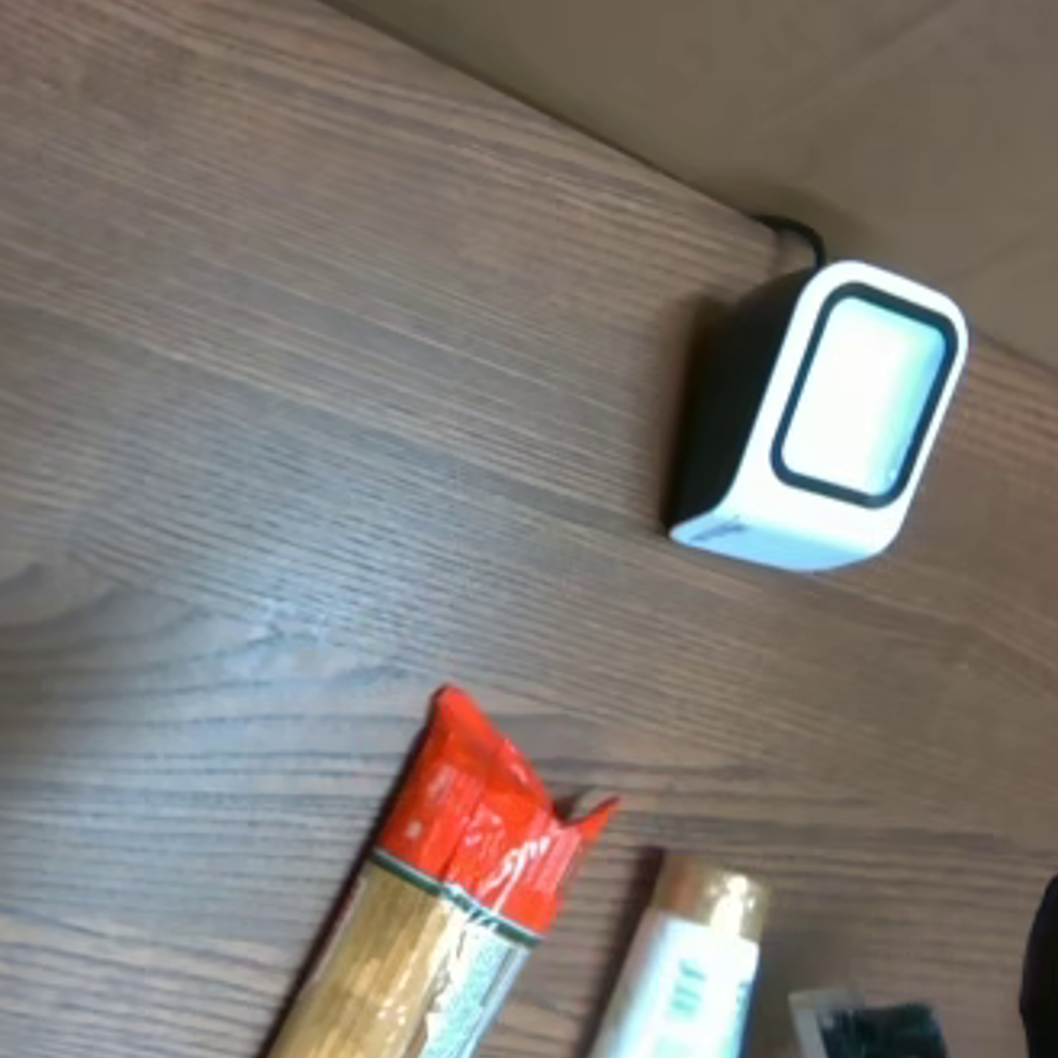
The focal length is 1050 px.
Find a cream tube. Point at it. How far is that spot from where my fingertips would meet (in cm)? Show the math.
Where the fingertips would meet: at (447, 934), depth ≈ 9.5 cm
Cream tube: at (664, 1056), depth ≈ 43.1 cm
Forward = object depth - fingertip depth = 43.1 - 9.5 = 33.6 cm
Right of the fingertips ≈ 8.7 cm
Down from the fingertips ≈ 17.0 cm
Total distance = √(forward² + right² + down²) = √(33.6² + 8.7² + 17.0²) = 38.6 cm
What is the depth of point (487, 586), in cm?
44.9
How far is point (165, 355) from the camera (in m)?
0.40
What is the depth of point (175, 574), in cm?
40.2
